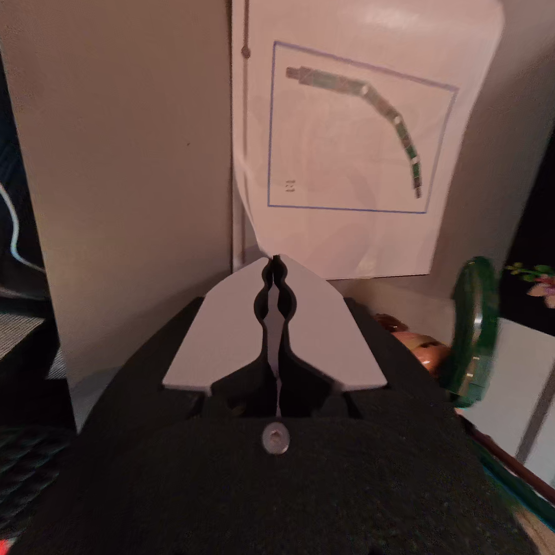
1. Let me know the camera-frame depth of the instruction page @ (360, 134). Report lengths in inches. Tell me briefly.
Depth: 6.1 inches.
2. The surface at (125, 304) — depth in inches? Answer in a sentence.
It's 5.5 inches away.
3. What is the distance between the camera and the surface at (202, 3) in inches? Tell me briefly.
Somewhere near 4.5 inches.
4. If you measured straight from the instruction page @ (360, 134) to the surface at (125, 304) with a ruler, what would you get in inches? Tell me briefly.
approx 7.3 inches
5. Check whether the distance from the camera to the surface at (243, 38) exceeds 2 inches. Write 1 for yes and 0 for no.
1
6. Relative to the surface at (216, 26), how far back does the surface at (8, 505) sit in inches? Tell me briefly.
By about 2.6 inches.
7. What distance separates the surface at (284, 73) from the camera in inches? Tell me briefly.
Maybe 5.2 inches.
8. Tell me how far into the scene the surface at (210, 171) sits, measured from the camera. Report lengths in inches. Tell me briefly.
Approximately 5.3 inches.
